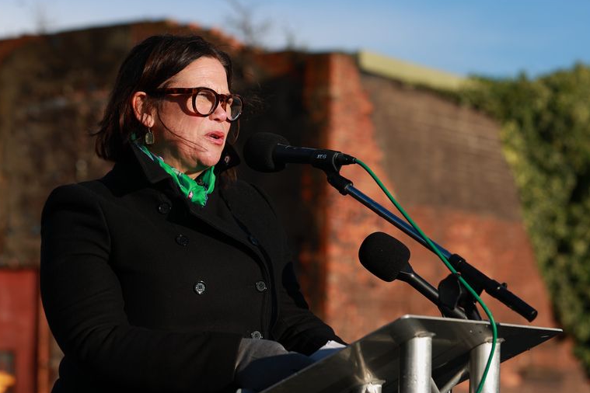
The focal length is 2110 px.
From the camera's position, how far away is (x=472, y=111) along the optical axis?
27.2 meters

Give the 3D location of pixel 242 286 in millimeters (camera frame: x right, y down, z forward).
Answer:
(-157, 267, 6285)

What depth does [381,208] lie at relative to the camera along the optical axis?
6083mm

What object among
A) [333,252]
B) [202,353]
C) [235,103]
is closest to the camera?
[202,353]

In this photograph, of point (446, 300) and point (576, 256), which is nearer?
point (446, 300)

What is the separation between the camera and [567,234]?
27823 mm

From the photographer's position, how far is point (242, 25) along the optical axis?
2483cm

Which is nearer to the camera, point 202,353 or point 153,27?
point 202,353

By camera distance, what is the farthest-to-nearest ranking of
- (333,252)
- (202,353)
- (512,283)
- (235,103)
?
(512,283)
(333,252)
(235,103)
(202,353)

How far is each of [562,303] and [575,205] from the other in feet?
4.31

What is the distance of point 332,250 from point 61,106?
5.39m

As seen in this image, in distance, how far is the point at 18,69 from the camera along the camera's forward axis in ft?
89.3

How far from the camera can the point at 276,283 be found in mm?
6677

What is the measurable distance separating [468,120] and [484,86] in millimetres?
905

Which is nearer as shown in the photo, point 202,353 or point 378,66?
point 202,353

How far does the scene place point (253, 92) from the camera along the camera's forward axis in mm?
7900

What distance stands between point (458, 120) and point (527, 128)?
5.58ft

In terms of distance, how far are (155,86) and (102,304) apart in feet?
3.80

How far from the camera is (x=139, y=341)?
551 centimetres

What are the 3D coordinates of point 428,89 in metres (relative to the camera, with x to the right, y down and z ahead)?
(1.65, -1.32, 26.05)

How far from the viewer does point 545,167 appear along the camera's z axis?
28.2 meters

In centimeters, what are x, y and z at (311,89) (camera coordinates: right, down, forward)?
(18, -118, 2327)

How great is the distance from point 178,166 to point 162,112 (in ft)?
0.58
